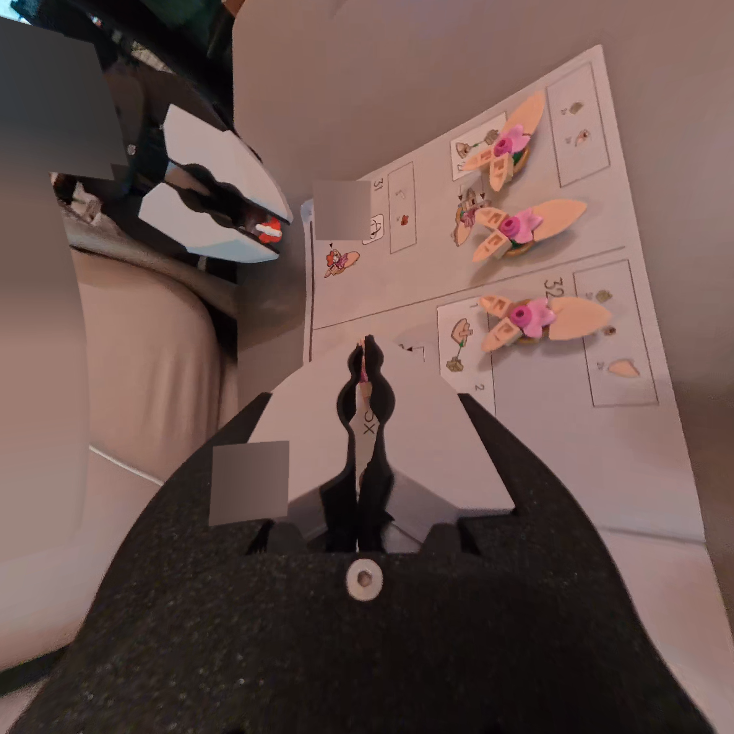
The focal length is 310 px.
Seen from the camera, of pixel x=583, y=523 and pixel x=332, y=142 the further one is pixel x=332, y=142.
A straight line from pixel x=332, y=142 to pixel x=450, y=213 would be 14 centimeters long.
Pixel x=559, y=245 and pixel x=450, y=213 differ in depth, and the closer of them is pixel x=559, y=245.
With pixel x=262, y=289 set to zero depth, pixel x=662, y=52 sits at -14 centimeters.
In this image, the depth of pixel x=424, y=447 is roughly 8 centimeters.
